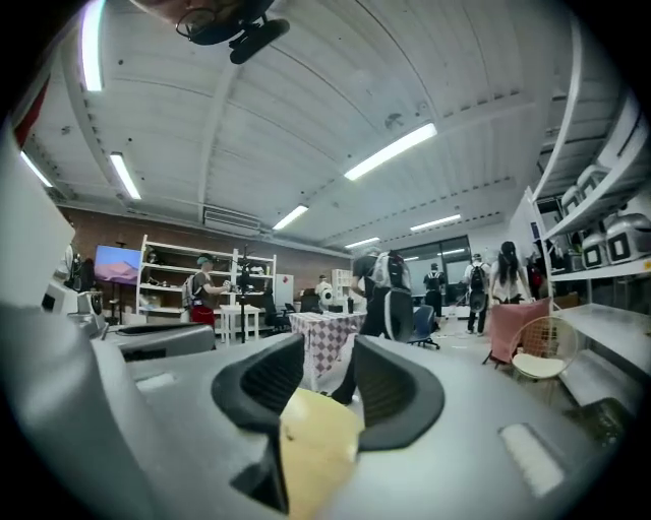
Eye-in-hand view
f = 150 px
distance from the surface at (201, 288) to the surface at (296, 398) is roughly 2.13 metres
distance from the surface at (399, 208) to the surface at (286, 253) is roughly 3.46 metres
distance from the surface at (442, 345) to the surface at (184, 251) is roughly 5.36 metres
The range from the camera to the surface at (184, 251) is 2.58 metres.
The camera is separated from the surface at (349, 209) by 3.37 metres.
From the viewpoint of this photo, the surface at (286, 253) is 4.77 metres away.
